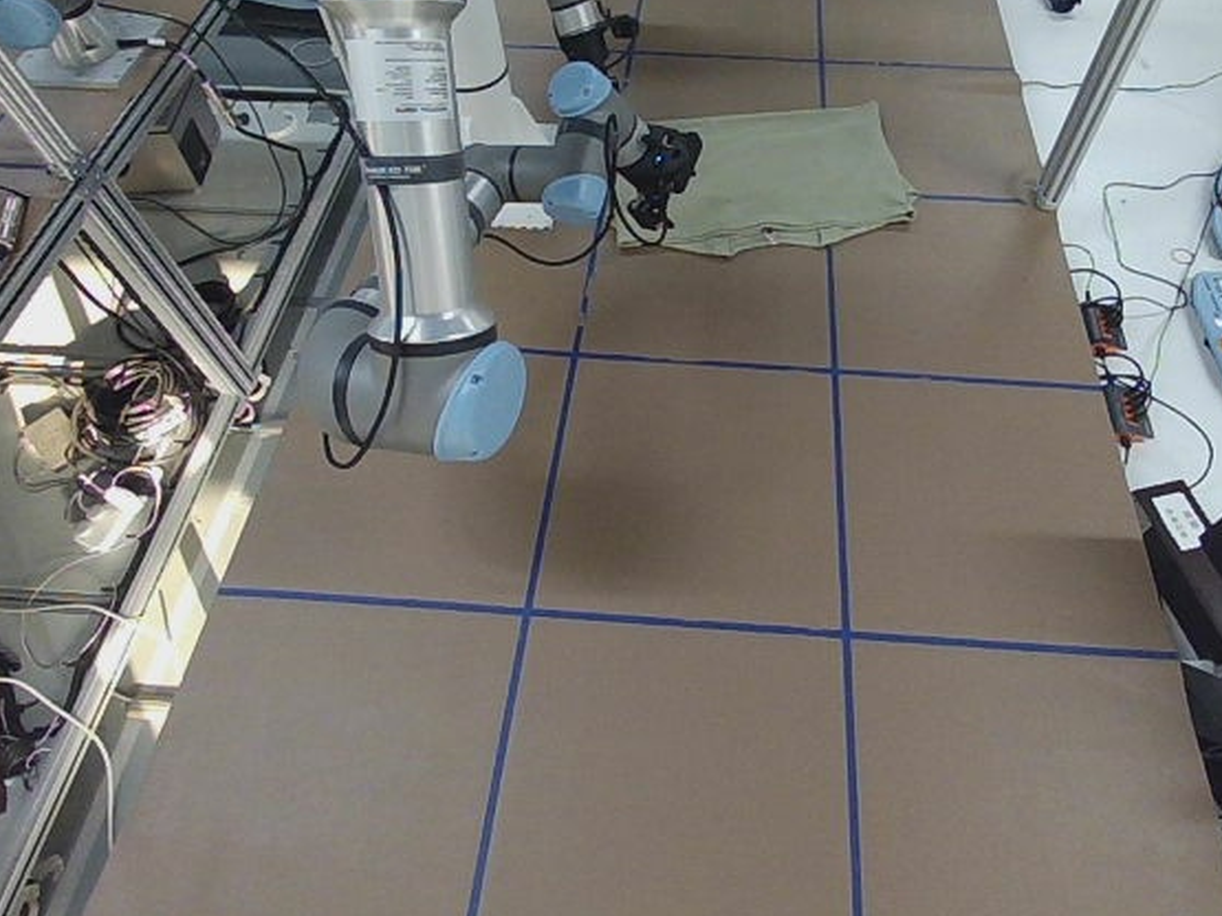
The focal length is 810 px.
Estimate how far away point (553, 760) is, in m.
0.923
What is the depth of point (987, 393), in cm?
121.9
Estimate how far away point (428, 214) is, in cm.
69.5
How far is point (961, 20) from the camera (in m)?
1.789
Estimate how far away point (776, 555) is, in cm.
106.2
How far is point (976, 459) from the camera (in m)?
1.151
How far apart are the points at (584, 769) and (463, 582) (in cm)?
27.8
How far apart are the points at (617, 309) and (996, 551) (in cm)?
66.2
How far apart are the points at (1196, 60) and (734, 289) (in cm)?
136.7
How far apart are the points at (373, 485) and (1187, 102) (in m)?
1.840
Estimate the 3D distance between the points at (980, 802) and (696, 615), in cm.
37.5
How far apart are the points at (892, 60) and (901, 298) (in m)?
0.666
